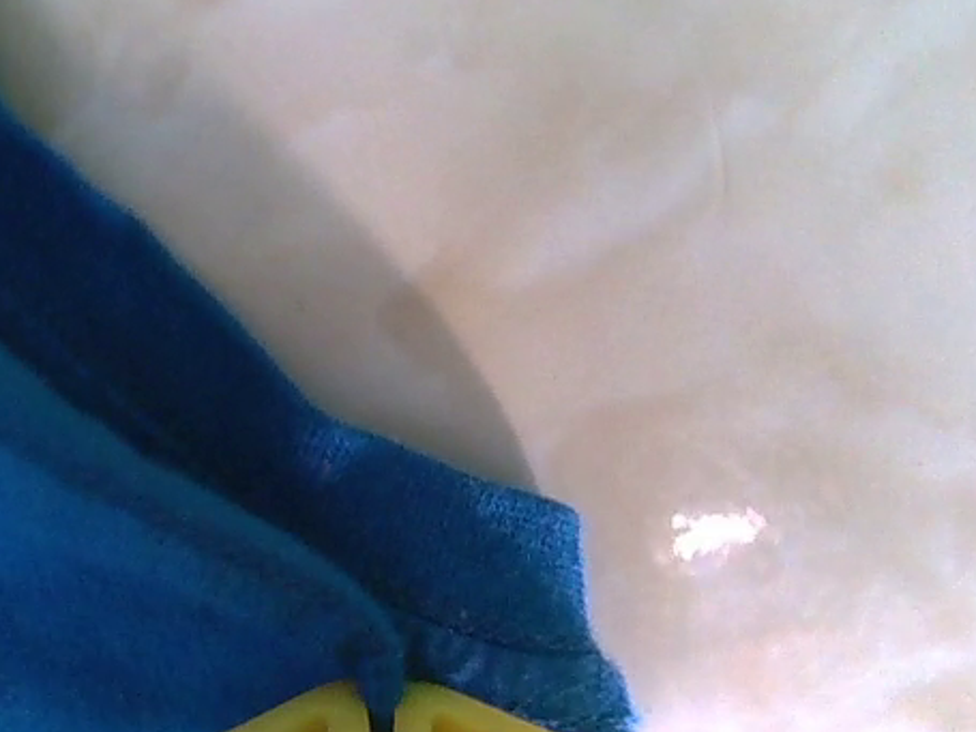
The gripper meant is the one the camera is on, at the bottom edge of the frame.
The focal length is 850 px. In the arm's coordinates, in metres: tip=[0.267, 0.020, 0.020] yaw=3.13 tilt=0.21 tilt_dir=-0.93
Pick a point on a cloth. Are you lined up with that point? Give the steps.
Cloth: pixel (22, 529)
Where the gripper would land: (386, 667)
Offset right in the image ≈ -0.042 m
Offset up in the image ≈ 0.020 m
Image right, in the arm's axes = (cos(yaw), sin(yaw)) = (cos(3.13), sin(3.13)) = (-1.000, 0.012)
Image up, in the arm's axes = (-sin(yaw), cos(yaw)) = (-0.012, -1.000)
Move = offset right · image right + offset up · image up = -0.042 · (-1.000, 0.012) + 0.020 · (-0.012, -1.000) = (0.042, -0.021) m
New position = tip + move = (0.267, 0.020) + (0.042, -0.021) = (0.309, -0.001) m
Length of the move = √(0.042² + (-0.021)²) = 0.047 m
Lined up (within 0.02 m)? 0.047 ≥ 0.02, so no
